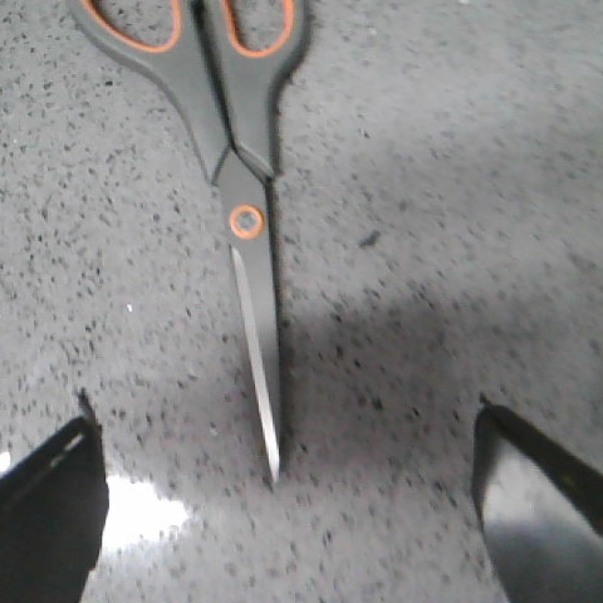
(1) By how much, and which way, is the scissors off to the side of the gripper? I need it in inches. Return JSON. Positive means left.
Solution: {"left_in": 0.8}
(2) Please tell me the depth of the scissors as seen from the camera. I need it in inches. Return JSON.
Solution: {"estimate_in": 8.1}
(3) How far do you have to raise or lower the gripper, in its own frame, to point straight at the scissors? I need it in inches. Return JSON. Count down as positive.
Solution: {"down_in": -2.4}
